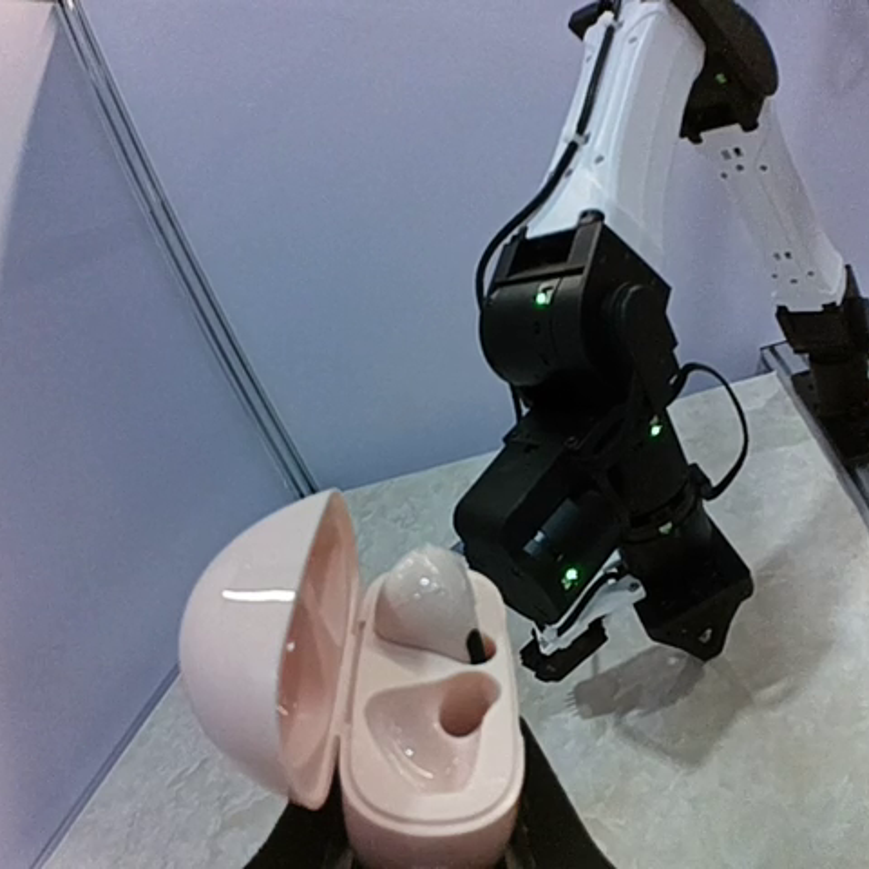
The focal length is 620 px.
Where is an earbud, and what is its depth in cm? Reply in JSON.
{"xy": [424, 611], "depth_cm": 7.8}
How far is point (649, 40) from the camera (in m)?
0.281
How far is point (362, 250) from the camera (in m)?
0.813
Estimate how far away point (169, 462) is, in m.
0.776
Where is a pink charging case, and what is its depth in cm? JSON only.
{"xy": [424, 779], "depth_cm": 6.2}
